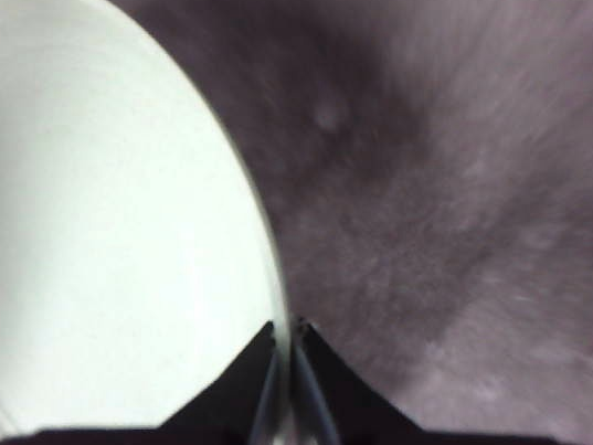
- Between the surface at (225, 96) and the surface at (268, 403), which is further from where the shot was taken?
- The surface at (225, 96).
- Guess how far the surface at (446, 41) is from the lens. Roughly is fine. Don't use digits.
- Seven inches.
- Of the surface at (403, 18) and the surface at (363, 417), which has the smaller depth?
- The surface at (363, 417).
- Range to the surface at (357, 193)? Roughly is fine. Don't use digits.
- Seven inches.
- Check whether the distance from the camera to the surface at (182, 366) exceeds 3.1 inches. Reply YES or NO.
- YES.
